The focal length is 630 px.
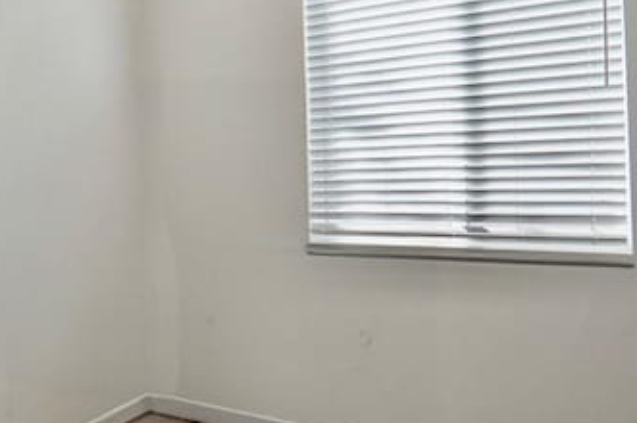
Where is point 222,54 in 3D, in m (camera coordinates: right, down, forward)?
(-0.50, -0.80, 3.13)

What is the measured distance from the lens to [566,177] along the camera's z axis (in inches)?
99.9

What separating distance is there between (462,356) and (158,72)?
2.05m

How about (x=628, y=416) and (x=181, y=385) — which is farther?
(x=181, y=385)

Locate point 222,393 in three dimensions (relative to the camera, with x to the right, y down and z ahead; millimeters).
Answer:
(-511, 940, 3278)

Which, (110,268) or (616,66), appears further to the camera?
(110,268)

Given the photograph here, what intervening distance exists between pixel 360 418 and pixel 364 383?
162 mm

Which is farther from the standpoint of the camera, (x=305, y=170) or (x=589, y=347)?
(x=305, y=170)

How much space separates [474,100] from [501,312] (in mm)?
856

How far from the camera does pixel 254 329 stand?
3.18m

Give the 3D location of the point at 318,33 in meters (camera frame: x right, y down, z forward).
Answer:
(-0.01, -0.84, 2.93)

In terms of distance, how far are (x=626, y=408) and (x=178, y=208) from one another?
2.13m

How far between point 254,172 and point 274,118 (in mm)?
286

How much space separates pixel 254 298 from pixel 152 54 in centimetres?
143

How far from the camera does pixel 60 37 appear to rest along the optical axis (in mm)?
2816

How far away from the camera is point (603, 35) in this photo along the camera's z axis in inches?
95.9

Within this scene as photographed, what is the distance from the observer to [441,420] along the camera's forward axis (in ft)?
9.26

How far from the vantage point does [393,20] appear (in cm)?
277

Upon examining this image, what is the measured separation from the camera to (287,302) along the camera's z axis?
309 centimetres

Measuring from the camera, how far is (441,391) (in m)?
2.81

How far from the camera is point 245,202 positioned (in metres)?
3.15
